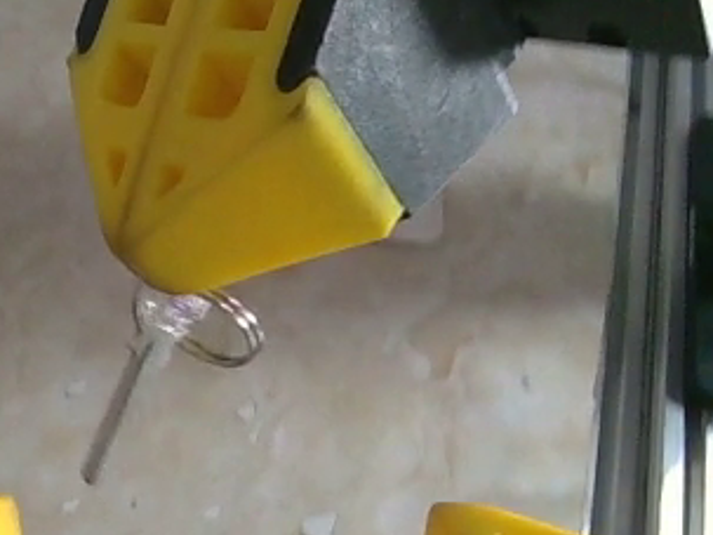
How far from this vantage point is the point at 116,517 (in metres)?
0.358

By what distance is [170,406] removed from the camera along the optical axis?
0.392 metres

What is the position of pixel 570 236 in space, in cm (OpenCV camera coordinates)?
(10.9, -1.6, 49.9)

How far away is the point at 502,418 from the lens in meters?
0.424

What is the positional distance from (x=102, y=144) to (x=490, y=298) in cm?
34.2

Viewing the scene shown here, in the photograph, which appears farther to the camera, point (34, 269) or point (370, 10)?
point (34, 269)

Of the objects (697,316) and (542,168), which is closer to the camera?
(697,316)

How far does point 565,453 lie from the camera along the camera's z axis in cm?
41.9

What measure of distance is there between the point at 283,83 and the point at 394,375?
0.314m

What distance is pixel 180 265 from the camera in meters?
0.136

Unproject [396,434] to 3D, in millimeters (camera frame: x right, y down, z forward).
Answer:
(16, 71, 407)

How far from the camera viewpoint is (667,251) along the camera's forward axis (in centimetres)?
50.6

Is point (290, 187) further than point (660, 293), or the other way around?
point (660, 293)

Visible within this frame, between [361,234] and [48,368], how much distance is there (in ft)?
0.948

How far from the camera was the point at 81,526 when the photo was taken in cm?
35.3

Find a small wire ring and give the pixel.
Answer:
[172, 316]

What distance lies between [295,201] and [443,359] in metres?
0.313

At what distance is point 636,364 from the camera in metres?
0.461
